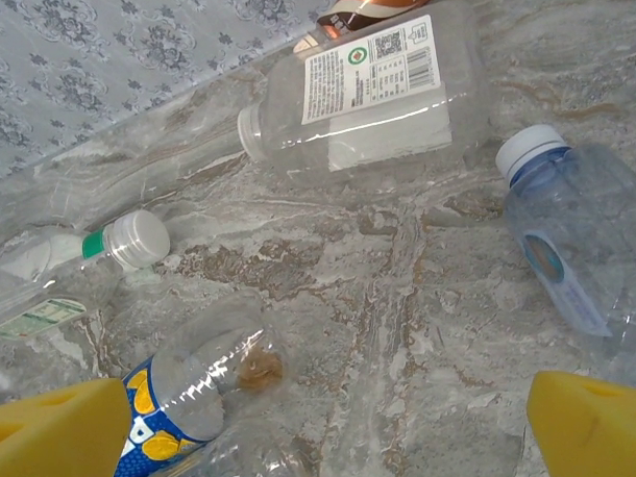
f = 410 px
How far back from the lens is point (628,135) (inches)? Depth: 9 in.
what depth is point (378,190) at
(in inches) Its depth is about 11 in.
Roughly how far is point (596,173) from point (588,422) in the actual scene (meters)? 0.15 m
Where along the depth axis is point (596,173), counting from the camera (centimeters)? About 18 cm from the camera.
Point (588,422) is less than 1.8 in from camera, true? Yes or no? no
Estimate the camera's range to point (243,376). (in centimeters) About 21 cm.
